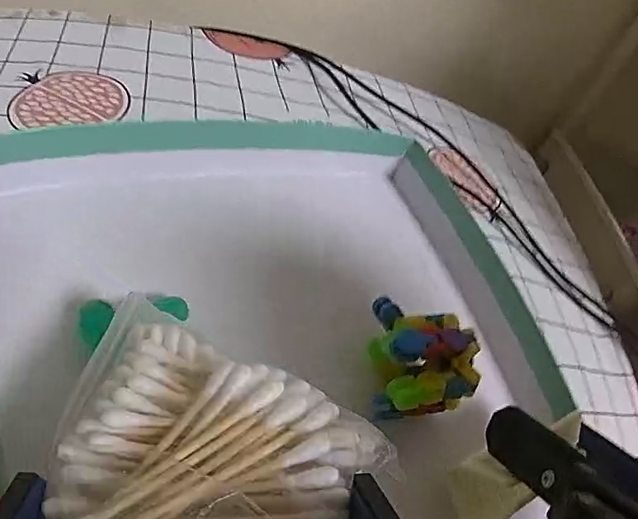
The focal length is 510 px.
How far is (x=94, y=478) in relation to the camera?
0.305 ft

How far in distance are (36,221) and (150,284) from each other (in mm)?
55

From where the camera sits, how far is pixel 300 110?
31.5 cm

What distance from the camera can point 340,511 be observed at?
104 mm

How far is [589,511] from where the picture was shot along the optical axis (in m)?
0.095

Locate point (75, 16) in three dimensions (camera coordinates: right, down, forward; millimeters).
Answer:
(-155, -179, 299)

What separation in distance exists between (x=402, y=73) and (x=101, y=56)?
27.7 cm

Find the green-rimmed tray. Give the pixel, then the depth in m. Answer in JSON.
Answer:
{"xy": [193, 135], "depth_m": 0.219}

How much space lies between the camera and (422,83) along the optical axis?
0.465 meters

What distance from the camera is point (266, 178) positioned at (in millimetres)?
251

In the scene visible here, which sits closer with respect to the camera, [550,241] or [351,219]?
[351,219]

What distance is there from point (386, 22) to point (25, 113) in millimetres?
313

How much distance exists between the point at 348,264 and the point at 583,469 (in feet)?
0.470

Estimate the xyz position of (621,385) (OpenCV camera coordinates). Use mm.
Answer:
(213, 71, 297)

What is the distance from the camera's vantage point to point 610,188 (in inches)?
22.70

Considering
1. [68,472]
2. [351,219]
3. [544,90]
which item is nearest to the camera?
[68,472]

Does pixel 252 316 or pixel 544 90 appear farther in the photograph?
pixel 544 90

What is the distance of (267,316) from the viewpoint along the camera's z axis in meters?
0.199
